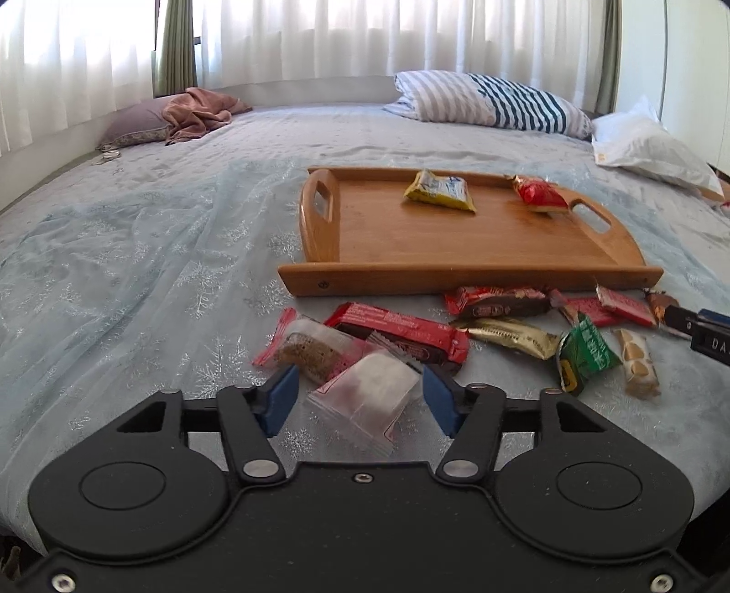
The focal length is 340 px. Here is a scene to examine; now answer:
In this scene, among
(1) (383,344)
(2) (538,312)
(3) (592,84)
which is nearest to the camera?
(1) (383,344)

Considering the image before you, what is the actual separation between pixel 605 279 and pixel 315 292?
25.6 centimetres

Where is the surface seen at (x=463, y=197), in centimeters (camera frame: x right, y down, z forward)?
(11.5, -10.4, 37.3)

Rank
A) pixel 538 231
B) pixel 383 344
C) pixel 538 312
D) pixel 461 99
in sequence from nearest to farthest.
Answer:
pixel 383 344 → pixel 538 312 → pixel 538 231 → pixel 461 99

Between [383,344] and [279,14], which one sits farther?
[279,14]

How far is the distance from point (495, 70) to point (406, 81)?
2.093 ft

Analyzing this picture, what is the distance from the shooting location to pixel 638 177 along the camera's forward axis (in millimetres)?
758

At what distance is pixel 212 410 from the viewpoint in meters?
0.088

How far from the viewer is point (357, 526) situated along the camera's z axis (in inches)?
1.80

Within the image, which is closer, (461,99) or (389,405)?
(389,405)

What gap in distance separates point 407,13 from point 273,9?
65.3 cm

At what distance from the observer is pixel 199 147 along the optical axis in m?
0.726

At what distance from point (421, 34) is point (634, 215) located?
1452 millimetres

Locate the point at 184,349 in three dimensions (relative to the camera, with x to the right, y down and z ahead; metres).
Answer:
(-0.114, 0.039, 0.193)

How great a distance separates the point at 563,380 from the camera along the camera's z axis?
0.554 ft

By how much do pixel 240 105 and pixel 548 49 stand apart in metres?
1.626

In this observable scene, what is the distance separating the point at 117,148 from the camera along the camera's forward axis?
921 millimetres

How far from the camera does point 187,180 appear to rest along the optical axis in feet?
1.639

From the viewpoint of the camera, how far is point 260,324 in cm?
21.9

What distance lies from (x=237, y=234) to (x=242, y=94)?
1.552 meters

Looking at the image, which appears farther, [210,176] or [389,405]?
[210,176]

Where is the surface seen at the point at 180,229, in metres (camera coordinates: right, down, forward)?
(-0.191, -0.060, 0.315)

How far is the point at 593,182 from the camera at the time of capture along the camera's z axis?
1.522 feet
